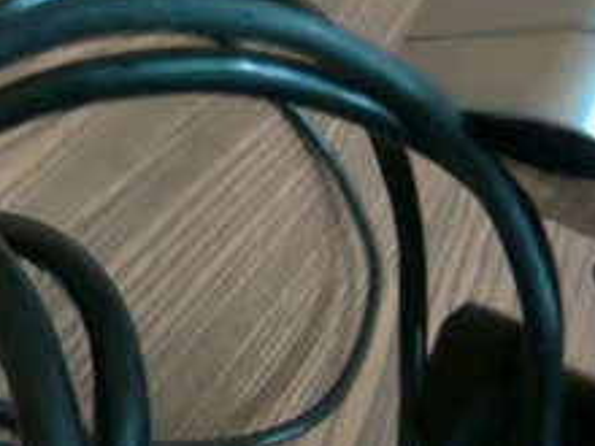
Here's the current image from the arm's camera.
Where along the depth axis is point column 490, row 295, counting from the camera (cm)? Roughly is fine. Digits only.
36
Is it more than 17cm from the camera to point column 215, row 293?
Yes
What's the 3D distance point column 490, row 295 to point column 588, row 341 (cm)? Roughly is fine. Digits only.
6
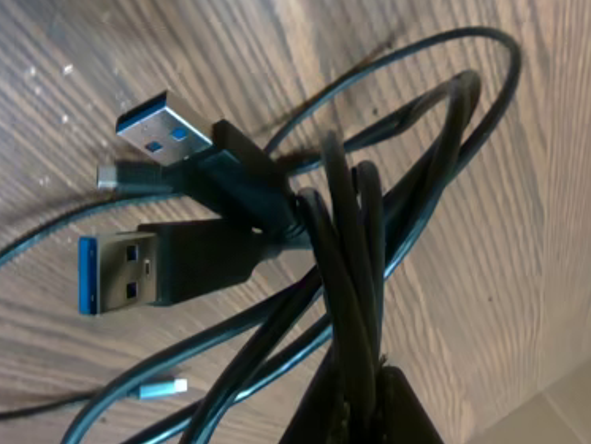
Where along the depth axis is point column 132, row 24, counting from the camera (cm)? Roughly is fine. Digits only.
18
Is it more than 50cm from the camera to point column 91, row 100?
No
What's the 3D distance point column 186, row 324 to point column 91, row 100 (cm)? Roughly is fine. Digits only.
15
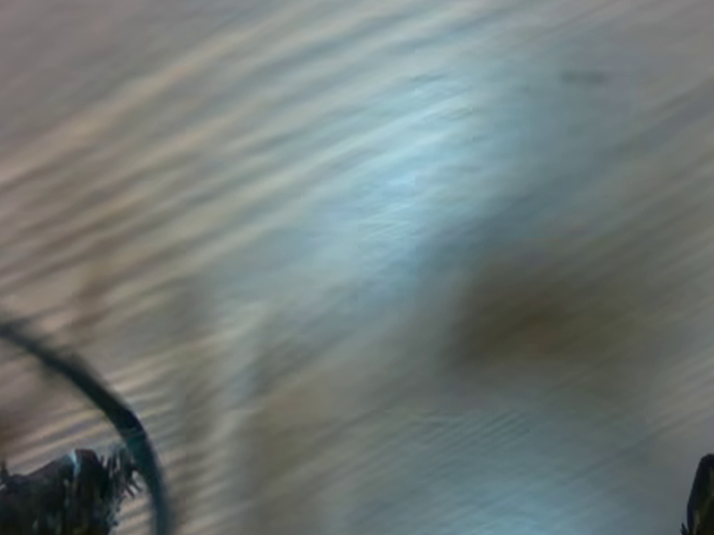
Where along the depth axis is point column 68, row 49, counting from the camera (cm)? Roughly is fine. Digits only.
17
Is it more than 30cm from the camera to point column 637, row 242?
No
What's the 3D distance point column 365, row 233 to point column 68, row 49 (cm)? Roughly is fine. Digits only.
10
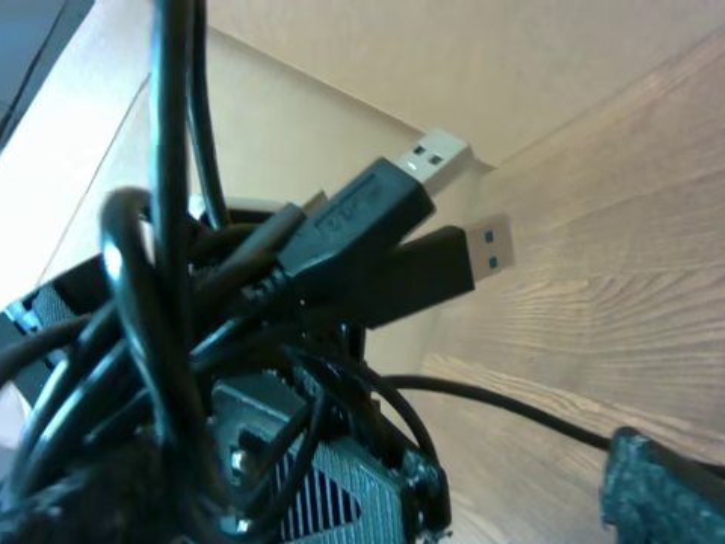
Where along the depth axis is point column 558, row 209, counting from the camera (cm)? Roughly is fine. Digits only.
64
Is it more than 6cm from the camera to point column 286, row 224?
Yes
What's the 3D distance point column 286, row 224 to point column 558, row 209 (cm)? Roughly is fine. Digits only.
59
